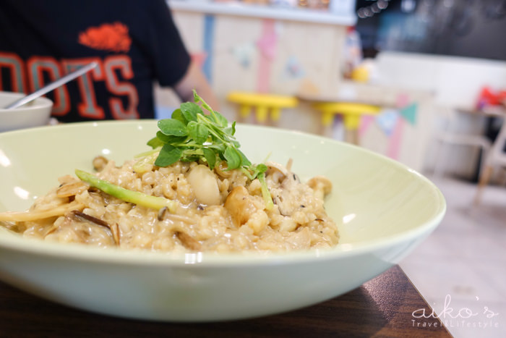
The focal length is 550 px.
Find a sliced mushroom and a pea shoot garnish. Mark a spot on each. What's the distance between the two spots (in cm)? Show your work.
Sliced mushroom: at (90, 218), depth ≈ 27.6 cm
Pea shoot garnish: at (203, 141), depth ≈ 30.0 cm
Offset across the image ≈ 6.8 cm
Depth offset = 30.0 − 27.6 = 2.4 cm
Total distance = √(offset across the image² + depth offset²) = √(6.8² + 2.4²) = 7.2 cm
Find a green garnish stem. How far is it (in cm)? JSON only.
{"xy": [126, 193], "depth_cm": 28.8}
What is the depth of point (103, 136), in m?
0.376
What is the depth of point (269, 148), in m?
0.400
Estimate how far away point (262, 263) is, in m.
0.198
